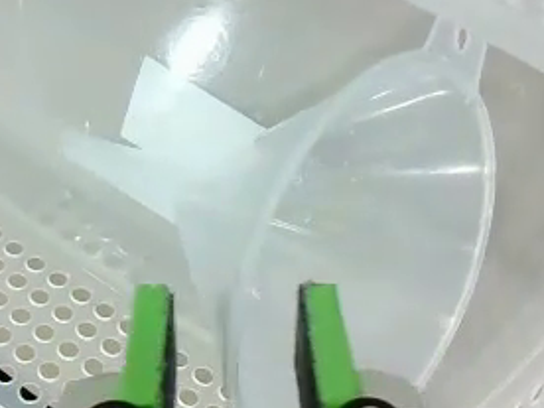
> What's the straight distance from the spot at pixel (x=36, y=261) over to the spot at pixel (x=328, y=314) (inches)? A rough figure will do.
7
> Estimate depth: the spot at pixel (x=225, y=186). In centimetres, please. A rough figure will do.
23
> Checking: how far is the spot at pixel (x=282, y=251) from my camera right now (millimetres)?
236
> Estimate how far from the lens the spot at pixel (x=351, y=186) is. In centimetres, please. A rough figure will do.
21
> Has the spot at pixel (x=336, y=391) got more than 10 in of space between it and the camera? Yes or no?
No.
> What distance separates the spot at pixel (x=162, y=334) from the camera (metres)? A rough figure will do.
0.13
